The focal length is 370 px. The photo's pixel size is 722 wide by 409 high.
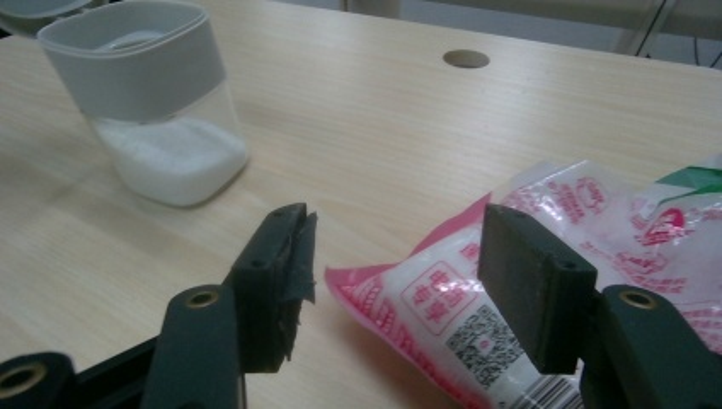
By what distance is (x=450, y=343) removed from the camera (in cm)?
13.7

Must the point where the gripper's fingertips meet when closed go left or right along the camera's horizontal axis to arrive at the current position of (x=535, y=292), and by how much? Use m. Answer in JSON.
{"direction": "right", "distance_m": 0.027}

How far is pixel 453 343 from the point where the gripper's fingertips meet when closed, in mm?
57

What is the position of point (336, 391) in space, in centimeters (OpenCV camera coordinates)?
(-1.1, 8.2, 16.2)

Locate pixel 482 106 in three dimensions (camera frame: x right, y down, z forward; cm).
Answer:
(10.8, -8.6, 32.6)

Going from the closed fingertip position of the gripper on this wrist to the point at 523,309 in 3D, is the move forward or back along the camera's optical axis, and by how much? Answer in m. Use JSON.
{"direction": "back", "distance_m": 0.033}

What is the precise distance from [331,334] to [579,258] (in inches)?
5.23

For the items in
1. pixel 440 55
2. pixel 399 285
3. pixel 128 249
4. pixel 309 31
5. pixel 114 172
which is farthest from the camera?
pixel 309 31

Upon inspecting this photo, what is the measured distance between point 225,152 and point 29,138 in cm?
20.3

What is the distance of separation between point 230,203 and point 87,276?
0.292ft

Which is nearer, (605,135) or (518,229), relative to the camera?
(518,229)

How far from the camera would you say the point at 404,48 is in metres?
0.420

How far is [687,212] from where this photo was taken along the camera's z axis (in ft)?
0.538

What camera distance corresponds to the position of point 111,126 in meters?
0.203

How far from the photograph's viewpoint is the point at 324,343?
177mm

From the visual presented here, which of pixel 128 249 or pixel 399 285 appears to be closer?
pixel 399 285

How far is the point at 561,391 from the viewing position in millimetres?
113

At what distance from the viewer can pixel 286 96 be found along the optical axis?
349 millimetres

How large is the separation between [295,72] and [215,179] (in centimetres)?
18.8

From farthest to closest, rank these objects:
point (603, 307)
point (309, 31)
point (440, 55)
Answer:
1. point (309, 31)
2. point (440, 55)
3. point (603, 307)

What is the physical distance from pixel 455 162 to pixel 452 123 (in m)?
0.052

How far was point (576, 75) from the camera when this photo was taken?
1.192 ft

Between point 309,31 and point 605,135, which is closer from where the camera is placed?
point 605,135

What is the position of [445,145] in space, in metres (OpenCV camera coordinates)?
(0.066, -0.045, 0.287)

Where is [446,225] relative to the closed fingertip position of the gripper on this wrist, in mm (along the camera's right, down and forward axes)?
(33, 4, 67)

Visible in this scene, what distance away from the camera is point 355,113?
1.064ft

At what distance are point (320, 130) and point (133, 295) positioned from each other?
179 millimetres
